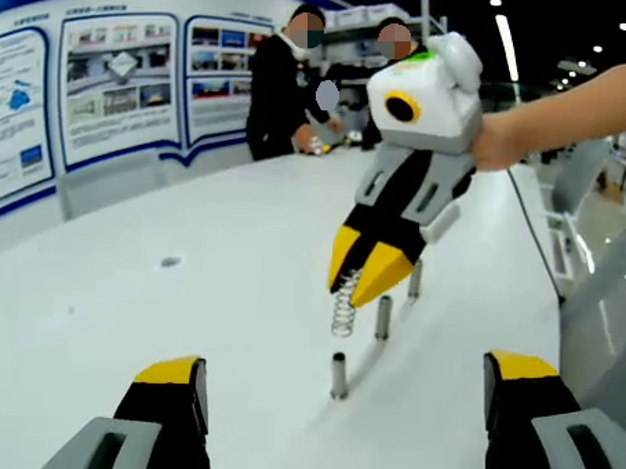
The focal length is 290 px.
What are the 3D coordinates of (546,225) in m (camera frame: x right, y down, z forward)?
(0.584, -0.016, 0.562)

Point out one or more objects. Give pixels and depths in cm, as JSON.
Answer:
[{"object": "loose spring", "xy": [342, 311], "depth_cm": 19.9}, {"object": "bare pin", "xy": [339, 375], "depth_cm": 22.9}]

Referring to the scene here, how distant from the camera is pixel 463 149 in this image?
0.589 feet

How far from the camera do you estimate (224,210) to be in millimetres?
725

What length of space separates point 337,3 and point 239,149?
232.9cm

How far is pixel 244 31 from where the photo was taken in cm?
211.7

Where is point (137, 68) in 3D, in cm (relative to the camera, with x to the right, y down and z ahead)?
(-129.5, -115.3, 156.4)

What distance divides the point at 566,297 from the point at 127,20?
2.690 metres

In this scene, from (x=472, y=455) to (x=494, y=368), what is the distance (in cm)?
17.2

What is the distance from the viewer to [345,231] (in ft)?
0.704

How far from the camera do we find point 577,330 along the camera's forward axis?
0.825ft

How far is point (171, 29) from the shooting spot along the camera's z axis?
1630 millimetres

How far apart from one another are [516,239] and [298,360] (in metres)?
0.507

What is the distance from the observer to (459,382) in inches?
9.52

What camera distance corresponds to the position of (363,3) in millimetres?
3154

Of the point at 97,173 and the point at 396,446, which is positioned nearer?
the point at 396,446

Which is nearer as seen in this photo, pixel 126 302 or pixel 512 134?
pixel 512 134

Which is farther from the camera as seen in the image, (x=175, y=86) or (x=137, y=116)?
(x=175, y=86)
